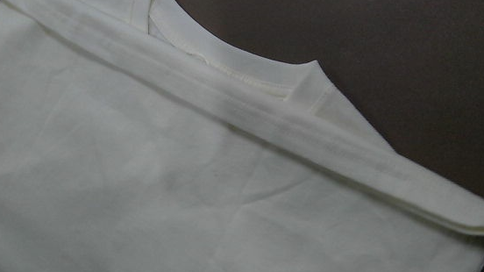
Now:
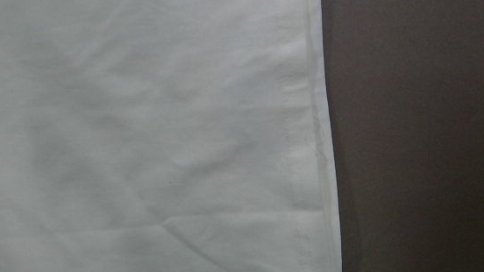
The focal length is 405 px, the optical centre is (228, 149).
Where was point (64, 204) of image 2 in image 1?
[35, 166]
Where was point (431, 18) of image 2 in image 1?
out of view
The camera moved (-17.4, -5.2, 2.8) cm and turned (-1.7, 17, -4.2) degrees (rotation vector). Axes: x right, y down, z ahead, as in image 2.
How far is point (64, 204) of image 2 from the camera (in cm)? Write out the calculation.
Same point in image 1: (35, 166)
Lens distortion: small
With the camera's turn undone = (35, 166) rotated by (1.7, -17, 4.2) degrees = (-143, 134)
Parallax in x = -143 − 64 = -207 px
Pixels from centre = -143 − 228 = -371 px
Depth = (focal length × move right − pixels from centre × move ahead) ÷ parallax = (405 × (-17.4) − (-371) × 2.8) ÷ (-207) = (-7047 − (-1038.8)) ÷ (-207) = -6008.2 ÷ (-207) = 29.0 cm
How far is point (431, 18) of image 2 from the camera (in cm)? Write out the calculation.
Same point in image 1: out of view, so can't triangulate
Depth by eye ≈ 28.5 cm
